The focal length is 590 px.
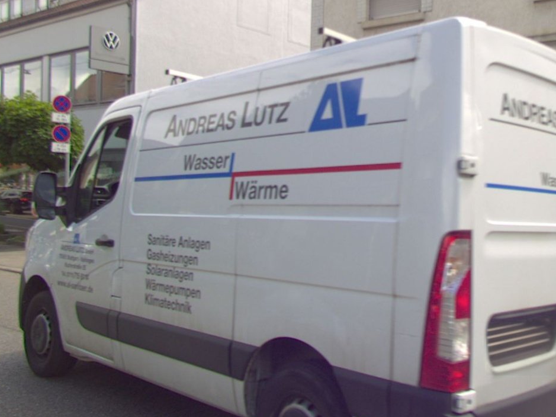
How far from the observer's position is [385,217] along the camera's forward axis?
8.17ft

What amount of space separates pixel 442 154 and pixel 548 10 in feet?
2.12

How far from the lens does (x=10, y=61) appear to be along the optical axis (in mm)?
24384

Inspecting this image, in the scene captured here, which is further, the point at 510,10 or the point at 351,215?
the point at 351,215

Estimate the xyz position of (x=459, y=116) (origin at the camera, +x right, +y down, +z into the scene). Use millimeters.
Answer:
(712, -349, 2229)

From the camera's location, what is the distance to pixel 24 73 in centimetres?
2714

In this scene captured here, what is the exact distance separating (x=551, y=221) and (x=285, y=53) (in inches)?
71.0

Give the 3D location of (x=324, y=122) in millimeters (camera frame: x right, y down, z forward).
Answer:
(230, -404, 2836)

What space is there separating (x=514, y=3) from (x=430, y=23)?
398mm

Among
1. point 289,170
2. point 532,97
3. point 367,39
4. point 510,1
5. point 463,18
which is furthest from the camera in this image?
point 289,170

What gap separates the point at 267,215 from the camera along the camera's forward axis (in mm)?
3062

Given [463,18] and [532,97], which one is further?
[463,18]

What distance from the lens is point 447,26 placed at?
235 cm

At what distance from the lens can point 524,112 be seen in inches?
79.7

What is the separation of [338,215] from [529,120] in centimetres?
92

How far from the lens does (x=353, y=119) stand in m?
2.68

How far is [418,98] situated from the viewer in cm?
241

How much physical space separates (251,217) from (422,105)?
1.13 m

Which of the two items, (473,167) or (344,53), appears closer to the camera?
(473,167)

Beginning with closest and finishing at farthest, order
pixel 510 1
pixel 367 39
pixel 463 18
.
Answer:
pixel 510 1
pixel 463 18
pixel 367 39

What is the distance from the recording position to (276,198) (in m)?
3.01

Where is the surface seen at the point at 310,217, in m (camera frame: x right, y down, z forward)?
(0.16, 0.04, 2.72)

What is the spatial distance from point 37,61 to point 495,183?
969 inches
